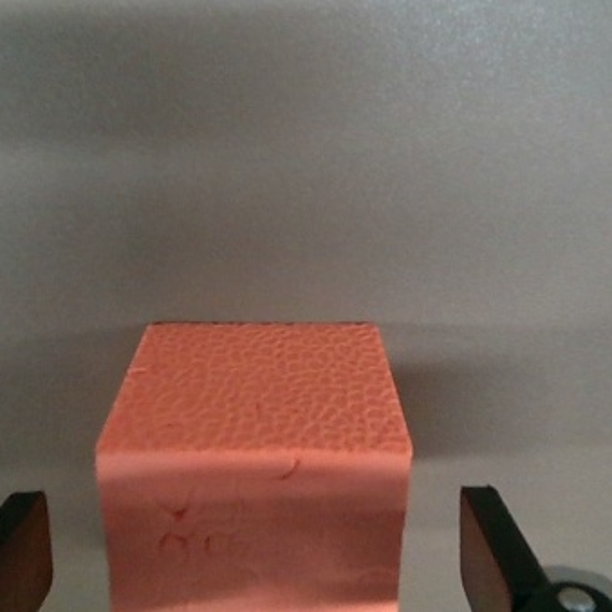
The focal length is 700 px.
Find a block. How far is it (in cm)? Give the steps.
Pixel: (255, 443)
Endpoints: (102, 500), (405, 500)
Size in pixels = 405 - 102 = 303 px
True size ≈ 5.6 cm
Distance = focal length · true size / size in pixels = 700 · 5.6 / 303 = 12.9 cm
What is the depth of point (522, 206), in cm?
17.4
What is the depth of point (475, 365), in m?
0.186
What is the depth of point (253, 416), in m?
0.139
